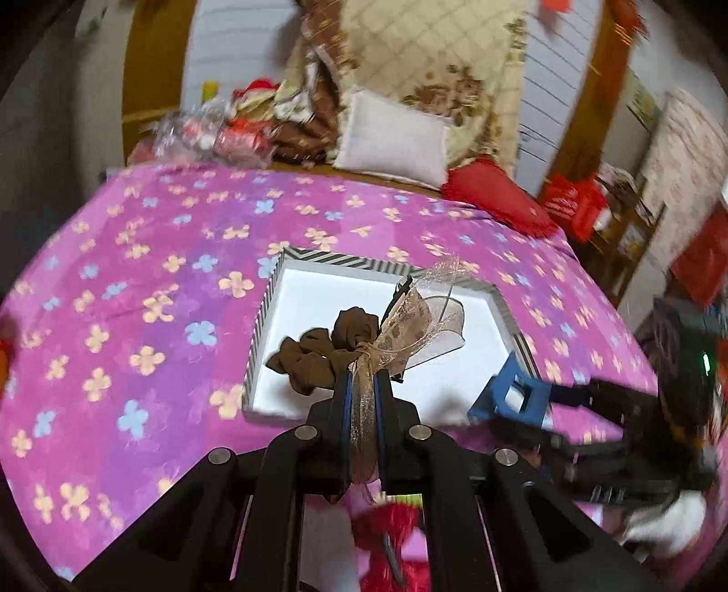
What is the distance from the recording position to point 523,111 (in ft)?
2.988

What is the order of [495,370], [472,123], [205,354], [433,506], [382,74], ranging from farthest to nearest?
[472,123], [382,74], [495,370], [205,354], [433,506]

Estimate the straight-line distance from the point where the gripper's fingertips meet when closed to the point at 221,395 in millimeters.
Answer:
178

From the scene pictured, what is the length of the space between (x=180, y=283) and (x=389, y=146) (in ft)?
2.623

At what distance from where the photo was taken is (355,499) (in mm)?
195

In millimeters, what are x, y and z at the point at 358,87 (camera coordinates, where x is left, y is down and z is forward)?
(22, -816, 811)

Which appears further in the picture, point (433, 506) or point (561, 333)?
point (561, 333)

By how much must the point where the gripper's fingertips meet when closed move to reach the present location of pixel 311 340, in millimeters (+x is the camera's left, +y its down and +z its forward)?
(31, -14, 34)

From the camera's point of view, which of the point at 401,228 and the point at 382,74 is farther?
the point at 382,74

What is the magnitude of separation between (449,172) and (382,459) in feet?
3.478

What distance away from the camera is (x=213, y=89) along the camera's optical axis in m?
0.707

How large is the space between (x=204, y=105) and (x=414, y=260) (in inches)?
34.23

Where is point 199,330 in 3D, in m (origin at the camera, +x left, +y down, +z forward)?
(0.185, 0.027, 0.275)

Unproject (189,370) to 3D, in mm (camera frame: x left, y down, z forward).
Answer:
(178, 65, 240)

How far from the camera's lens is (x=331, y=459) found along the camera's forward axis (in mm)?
71

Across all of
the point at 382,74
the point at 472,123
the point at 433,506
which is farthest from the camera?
the point at 472,123

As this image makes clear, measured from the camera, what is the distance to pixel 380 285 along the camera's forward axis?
394mm

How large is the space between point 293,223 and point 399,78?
80.4 cm

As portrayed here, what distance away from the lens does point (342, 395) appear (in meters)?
0.099

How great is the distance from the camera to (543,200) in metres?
1.194

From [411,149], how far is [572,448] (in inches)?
38.27

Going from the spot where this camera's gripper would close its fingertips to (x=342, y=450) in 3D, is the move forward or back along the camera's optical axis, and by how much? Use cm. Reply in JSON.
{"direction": "back", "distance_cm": 5.6}

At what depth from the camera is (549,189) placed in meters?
1.162

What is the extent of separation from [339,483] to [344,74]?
43.21 inches

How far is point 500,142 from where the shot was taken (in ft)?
2.949

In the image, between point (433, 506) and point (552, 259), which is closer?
point (433, 506)

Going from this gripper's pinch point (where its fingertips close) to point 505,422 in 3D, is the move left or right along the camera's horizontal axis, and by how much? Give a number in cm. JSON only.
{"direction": "right", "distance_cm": 8.9}
